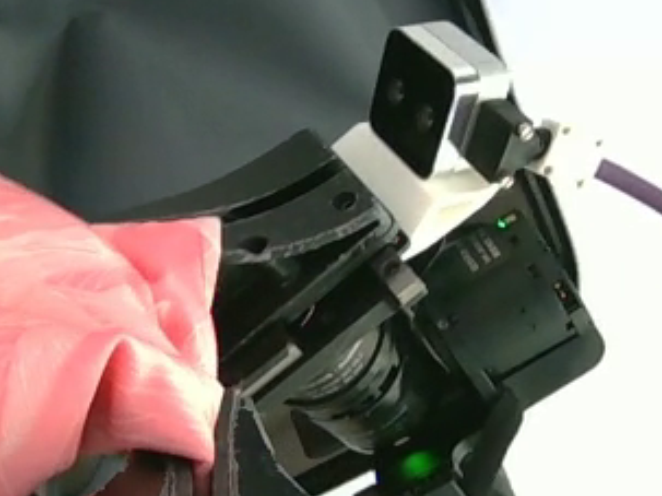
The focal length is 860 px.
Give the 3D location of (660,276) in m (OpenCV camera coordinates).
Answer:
(0.250, 0.023, 0.693)

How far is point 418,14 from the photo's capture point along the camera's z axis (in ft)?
1.750

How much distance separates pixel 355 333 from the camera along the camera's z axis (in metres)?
0.292

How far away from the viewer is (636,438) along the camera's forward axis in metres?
0.744

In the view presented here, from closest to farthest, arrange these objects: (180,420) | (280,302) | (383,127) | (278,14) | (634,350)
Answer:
(180,420) < (280,302) < (383,127) < (278,14) < (634,350)

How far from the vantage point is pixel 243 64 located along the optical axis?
0.542 metres

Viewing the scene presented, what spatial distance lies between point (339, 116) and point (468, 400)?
0.779ft

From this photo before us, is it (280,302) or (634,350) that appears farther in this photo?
(634,350)

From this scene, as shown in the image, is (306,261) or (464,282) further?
(464,282)

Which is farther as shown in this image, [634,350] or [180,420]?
[634,350]

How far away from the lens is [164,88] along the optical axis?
53.9 centimetres

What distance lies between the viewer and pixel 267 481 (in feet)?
0.321

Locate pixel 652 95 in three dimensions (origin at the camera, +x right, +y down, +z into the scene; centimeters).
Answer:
(22.2, -10.6, 64.1)

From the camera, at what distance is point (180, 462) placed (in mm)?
105

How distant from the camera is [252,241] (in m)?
0.276

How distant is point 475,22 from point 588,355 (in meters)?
0.231

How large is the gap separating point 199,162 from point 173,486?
17.97 inches

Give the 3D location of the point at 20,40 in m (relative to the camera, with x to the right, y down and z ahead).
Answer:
(-0.197, -0.132, 0.530)

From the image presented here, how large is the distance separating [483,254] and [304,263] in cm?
9.4

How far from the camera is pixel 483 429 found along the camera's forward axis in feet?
1.198

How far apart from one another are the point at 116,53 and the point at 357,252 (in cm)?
31.7

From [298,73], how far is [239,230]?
28.6 centimetres

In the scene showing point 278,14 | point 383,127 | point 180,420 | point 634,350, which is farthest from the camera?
point 634,350
